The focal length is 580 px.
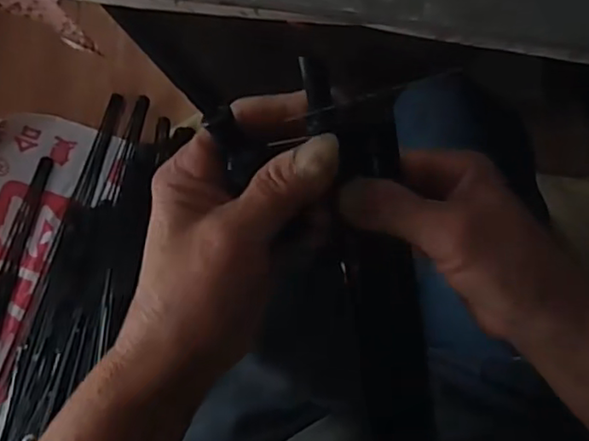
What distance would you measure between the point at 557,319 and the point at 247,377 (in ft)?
0.842

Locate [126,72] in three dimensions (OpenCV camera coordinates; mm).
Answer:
(-309, -285, 1156)

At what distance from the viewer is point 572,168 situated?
3.527 feet

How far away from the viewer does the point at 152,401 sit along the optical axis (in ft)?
0.826

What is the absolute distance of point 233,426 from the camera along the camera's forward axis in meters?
0.431

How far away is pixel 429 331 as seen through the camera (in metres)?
0.442

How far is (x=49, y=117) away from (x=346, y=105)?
103.9 centimetres

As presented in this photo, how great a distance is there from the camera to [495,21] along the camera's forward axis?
0.307 m

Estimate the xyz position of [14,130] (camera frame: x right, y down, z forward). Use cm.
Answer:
(-50.6, -17.1, 116.1)

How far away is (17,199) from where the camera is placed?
3.804 feet

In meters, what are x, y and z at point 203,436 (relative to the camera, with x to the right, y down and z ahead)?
(-0.060, 0.151, 0.434)

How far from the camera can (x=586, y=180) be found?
1057mm

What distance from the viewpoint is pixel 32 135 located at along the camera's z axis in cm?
116.2

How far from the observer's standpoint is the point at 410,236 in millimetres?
252

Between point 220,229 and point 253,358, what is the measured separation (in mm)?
230
